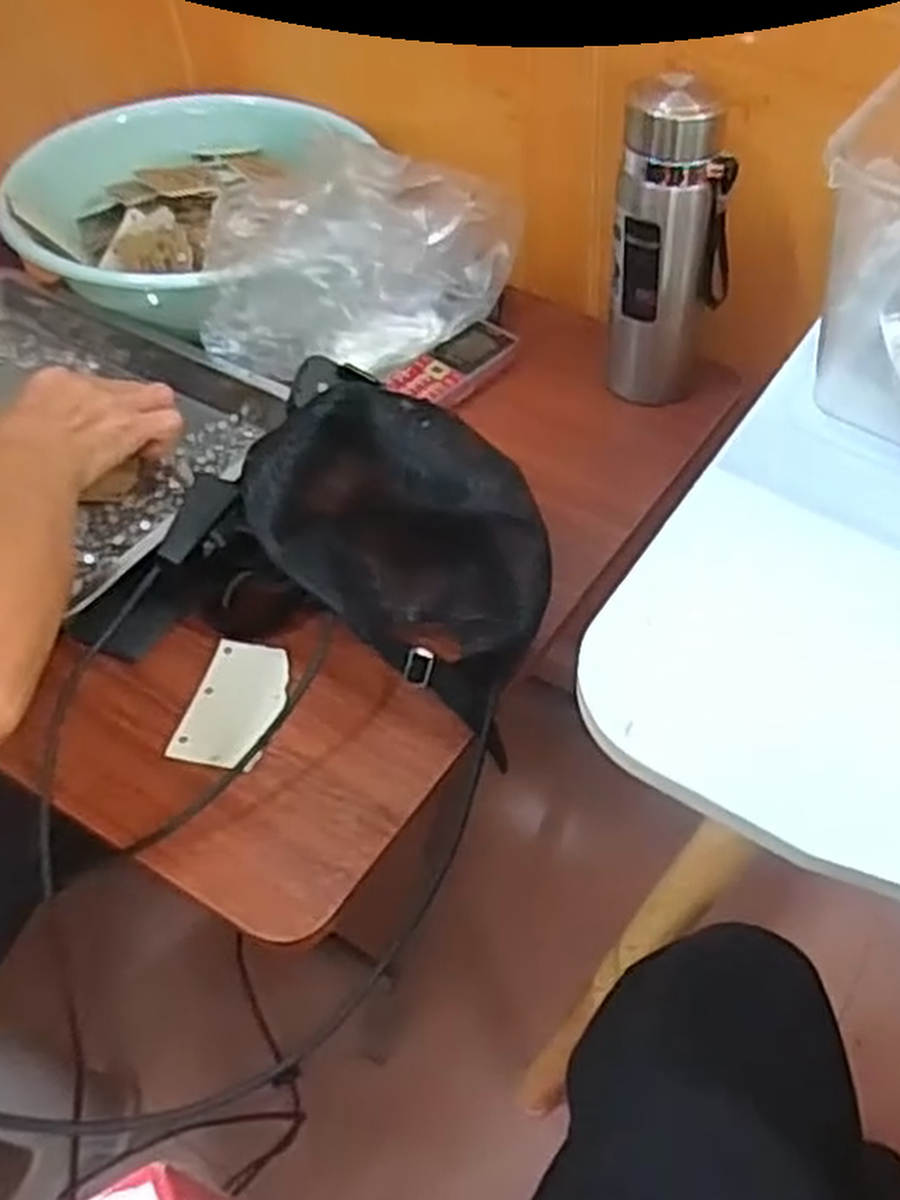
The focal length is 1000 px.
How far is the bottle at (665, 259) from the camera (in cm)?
73.7
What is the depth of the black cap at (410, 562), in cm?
59.6
